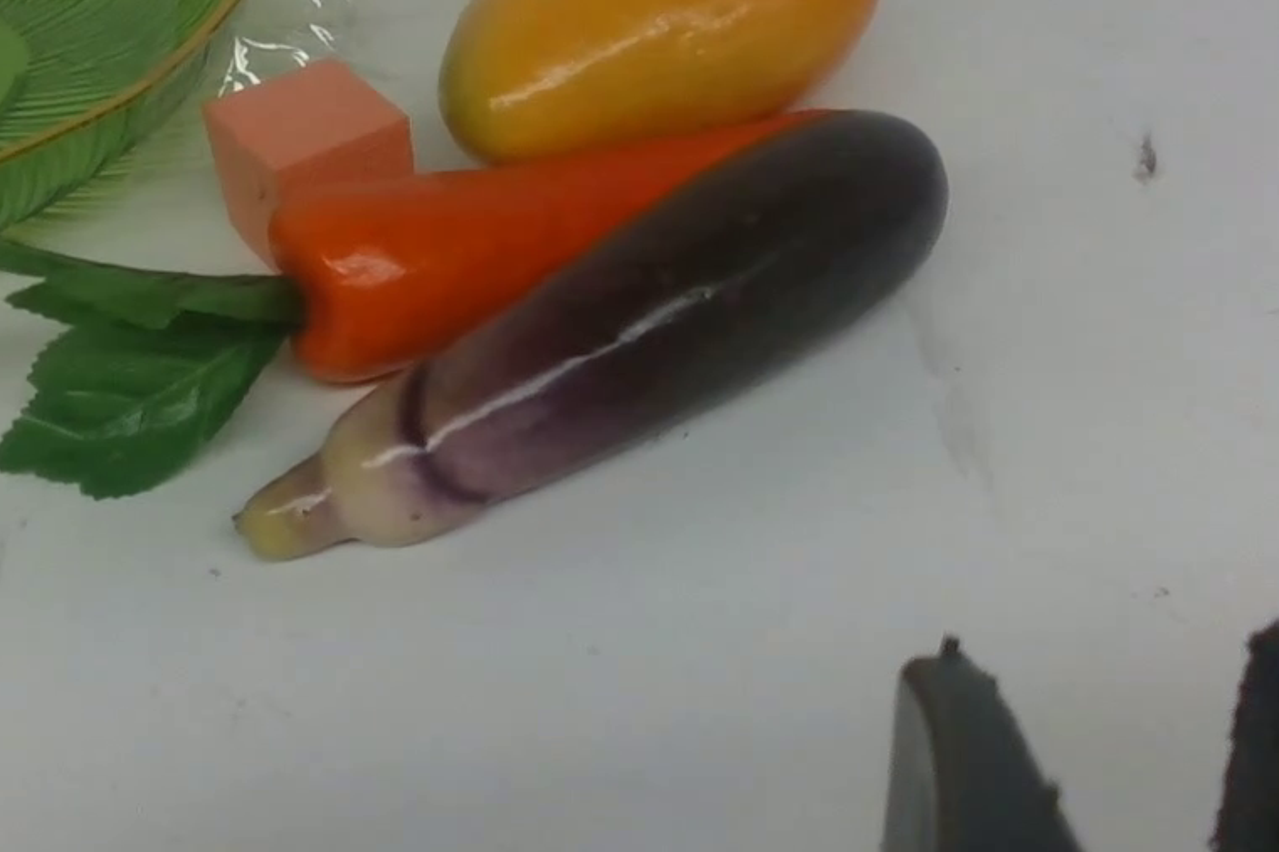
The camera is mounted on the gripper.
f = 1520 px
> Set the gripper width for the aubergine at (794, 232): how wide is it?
1.4 inches wide.
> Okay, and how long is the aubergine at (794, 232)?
close to 6.5 inches
